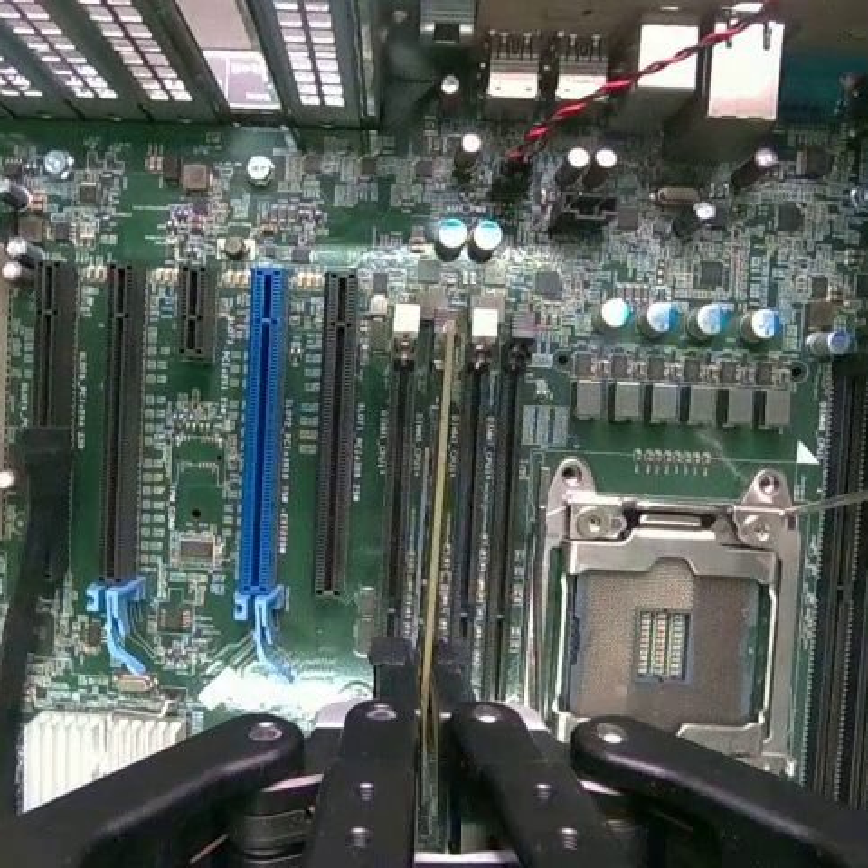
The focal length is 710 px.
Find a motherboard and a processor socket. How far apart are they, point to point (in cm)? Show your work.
Motherboard: pixel (371, 389), depth ≈ 20.5 cm
Processor socket: pixel (660, 613), depth ≈ 20.3 cm
Offset across the image ≈ 10.5 cm
Depth offset = 20.5 − 20.3 = 0.2 cm
Straight-line distance = √(offset across the image² + depth offset²) = √(10.5² + 0.2²) = 10.5 cm
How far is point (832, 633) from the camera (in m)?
0.199
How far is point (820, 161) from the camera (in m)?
0.200
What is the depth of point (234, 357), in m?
0.206
